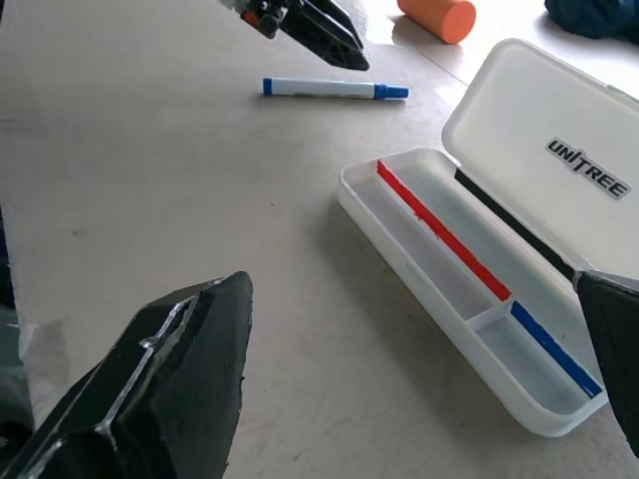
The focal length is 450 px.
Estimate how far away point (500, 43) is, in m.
0.282
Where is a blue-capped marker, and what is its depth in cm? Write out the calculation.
Position in the image: (274, 86)
Endpoints: (263, 86), (408, 92)
Span in pixels = √((408 − 263)² + (92 − 86)²) = 145 px
Real span ≈ 12.5 cm
Distance from the camera = focal length × real span / span in pixels = 450 × 12.5 / 145 = 38.8 cm
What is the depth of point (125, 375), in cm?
6.1
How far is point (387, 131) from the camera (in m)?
0.359
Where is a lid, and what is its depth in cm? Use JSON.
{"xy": [616, 186], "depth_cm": 23.7}
